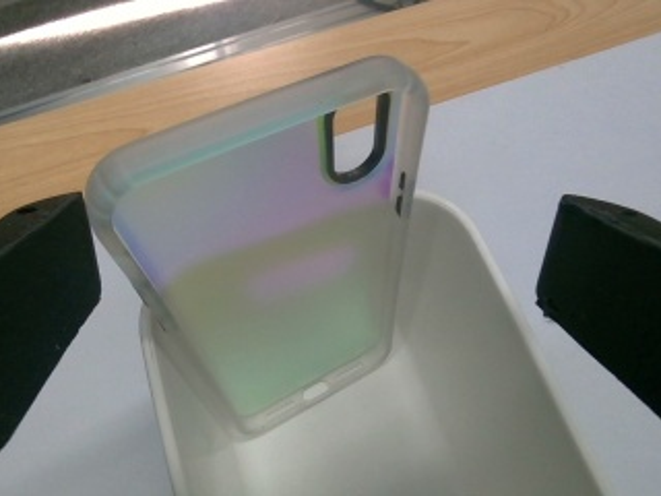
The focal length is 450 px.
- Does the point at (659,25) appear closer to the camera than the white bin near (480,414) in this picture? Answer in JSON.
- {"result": false}
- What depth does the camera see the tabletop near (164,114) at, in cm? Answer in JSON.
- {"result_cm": 28.3}
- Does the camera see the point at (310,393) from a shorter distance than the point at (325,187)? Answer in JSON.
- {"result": false}
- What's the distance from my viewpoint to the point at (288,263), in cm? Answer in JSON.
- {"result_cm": 13.1}
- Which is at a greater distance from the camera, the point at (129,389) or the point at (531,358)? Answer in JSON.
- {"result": "point at (129,389)"}
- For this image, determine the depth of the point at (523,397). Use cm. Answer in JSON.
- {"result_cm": 12.9}
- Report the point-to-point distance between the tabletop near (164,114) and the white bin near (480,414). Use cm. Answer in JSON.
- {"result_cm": 24.9}
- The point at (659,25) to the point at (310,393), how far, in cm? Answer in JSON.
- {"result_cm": 35.6}
